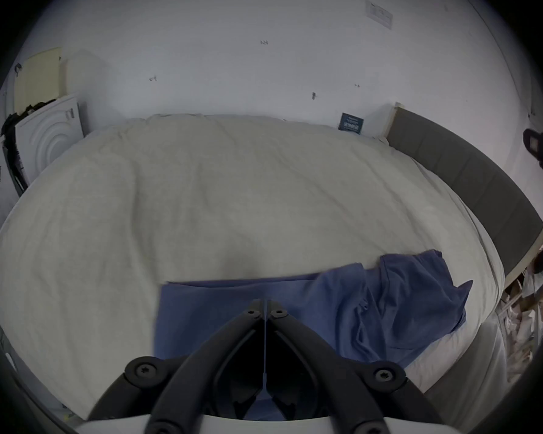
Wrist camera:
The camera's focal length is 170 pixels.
What is the distance between the camera and the point at (140, 350)? (in inches) Reply in plain English.
Answer:
Close to 3.9 inches.
What is the distance between the camera and the point at (266, 95)? (in inches) Reply in plain English.
Answer:
Close to 33.7 inches.
What is the distance between the camera and the point at (174, 328)? (in inches) Reply in plain English.
Answer:
Close to 5.0 inches.
What is the distance between the camera and the point at (367, 127)? (in inches) Reply in plain English.
Answer:
Close to 40.1 inches.
What is the distance between the camera and the point at (303, 155)? (in inches) Reply in plain English.
Answer:
Close to 18.5 inches.
What is the distance between the camera and the point at (296, 229)? (in inches) Reply in plain English.
Answer:
Close to 10.1 inches.
What's the camera's distance to the point at (312, 168)? (in inches) Reply in plain English.
Answer:
16.3 inches or so.
Say how far the point at (174, 328) is from the point at (266, 95). (in inches) Reply in plain English.
Answer:
I get 43.2 inches.
